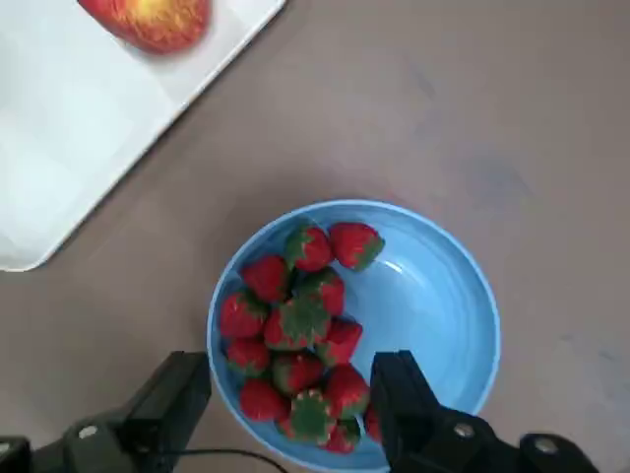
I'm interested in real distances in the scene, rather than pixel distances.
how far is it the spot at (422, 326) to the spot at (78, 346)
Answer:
about 266 mm
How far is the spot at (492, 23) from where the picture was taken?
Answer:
about 241 mm
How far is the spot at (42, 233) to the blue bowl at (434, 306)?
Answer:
about 293 mm
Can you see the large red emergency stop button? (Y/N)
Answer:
N
